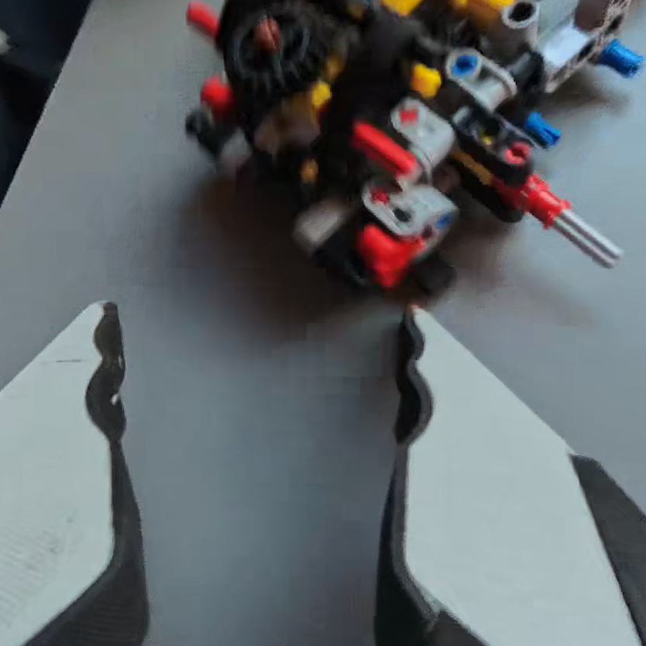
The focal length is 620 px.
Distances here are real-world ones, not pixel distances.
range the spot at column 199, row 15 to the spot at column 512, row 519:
14.5cm
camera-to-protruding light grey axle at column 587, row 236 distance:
14.0cm
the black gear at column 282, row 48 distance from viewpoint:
12.9cm
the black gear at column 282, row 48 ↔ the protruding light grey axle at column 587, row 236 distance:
7.5cm
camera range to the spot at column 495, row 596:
7.0cm
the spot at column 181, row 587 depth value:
15.0cm
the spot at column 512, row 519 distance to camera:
8.1cm
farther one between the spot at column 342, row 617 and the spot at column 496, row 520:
The spot at column 342, row 617
